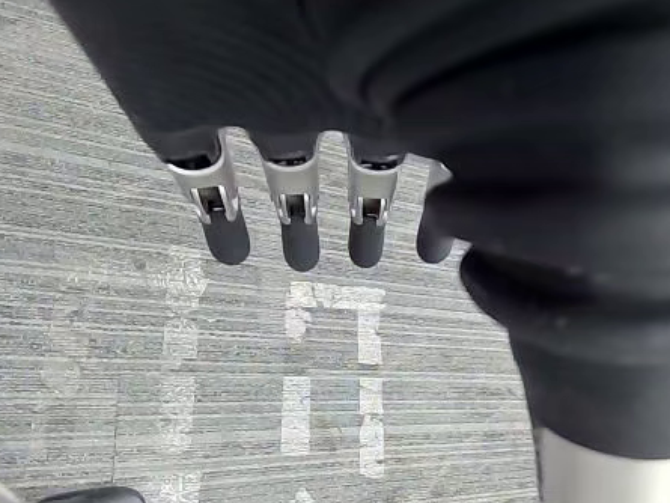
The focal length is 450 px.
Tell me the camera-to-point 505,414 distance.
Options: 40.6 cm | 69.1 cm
69.1 cm
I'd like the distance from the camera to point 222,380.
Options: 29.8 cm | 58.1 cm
58.1 cm
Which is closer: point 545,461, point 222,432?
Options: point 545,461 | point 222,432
point 545,461
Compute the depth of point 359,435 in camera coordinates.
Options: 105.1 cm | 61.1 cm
61.1 cm
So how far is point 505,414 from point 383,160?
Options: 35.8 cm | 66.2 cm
66.2 cm
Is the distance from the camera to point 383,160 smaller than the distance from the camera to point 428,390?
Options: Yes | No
Yes
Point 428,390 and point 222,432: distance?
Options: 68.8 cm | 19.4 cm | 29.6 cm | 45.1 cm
29.6 cm
